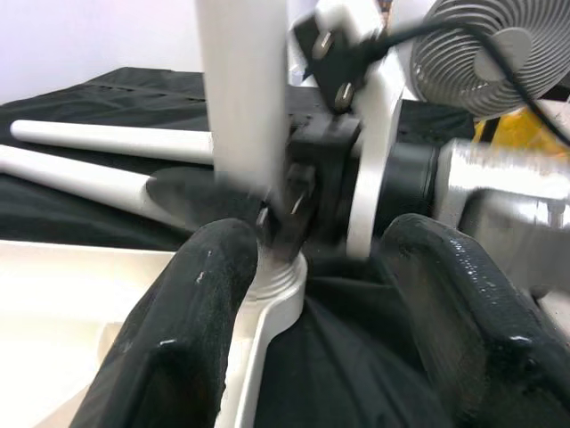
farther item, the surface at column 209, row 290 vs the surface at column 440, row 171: The surface at column 440, row 171.
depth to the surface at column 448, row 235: 0.073 m.
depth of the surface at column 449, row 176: 0.143 m.
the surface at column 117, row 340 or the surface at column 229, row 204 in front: The surface at column 117, row 340.
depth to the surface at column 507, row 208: 0.132 m.
